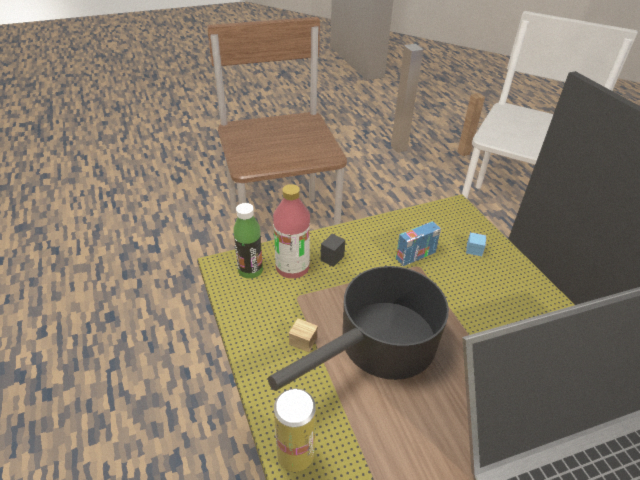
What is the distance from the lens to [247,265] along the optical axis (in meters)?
0.96

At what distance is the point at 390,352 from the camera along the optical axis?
76.8cm

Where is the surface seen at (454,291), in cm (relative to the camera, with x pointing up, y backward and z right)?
(-9.9, -96.8, 25.9)

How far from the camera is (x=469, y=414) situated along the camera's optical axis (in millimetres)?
673

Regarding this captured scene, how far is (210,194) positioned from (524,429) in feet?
6.58

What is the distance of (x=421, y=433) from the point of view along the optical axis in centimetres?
75.0

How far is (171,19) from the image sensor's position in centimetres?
432.0

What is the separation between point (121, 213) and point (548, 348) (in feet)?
6.83

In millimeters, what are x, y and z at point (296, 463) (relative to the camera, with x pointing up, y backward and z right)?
(-303, -682, -32)

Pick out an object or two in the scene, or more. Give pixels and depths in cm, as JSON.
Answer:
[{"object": "bottle", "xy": [248, 242], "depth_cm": 91.8}]

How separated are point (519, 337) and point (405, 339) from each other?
0.794 ft

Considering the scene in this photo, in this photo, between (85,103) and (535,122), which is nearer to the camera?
(535,122)

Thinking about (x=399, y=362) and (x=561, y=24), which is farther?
(x=561, y=24)

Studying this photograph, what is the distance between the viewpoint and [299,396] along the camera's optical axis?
0.64 meters

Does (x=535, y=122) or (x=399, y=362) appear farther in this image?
(x=535, y=122)

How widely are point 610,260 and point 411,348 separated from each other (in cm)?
62.8

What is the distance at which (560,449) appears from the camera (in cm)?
72.4

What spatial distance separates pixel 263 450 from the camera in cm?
72.6
